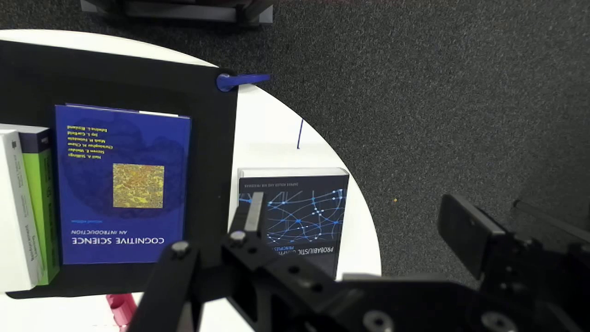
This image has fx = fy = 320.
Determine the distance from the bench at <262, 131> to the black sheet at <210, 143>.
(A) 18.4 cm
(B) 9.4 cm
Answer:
(B) 9.4 cm
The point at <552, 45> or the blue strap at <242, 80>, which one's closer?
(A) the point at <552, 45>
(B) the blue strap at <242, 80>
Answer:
(B) the blue strap at <242, 80>
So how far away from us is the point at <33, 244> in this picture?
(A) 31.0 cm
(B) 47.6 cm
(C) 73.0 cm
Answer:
(B) 47.6 cm
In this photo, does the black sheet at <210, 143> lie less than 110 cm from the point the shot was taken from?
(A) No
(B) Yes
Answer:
(B) Yes
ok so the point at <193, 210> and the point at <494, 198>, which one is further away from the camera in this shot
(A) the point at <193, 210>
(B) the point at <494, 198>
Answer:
(B) the point at <494, 198>
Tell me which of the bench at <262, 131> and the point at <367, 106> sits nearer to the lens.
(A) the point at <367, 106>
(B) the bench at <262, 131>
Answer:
(B) the bench at <262, 131>
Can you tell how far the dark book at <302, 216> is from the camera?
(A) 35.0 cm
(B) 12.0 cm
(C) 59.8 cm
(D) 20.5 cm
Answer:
(C) 59.8 cm
